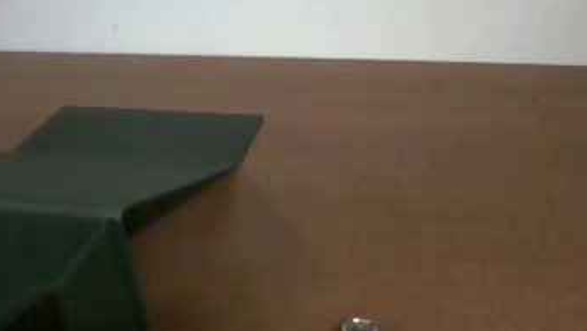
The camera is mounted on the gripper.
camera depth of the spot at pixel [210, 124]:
20.5 inches
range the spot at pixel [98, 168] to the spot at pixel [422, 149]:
10.1 inches
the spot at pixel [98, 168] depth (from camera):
16.9 inches
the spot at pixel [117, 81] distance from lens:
24.2 inches
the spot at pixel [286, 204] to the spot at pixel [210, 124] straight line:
5.7 inches
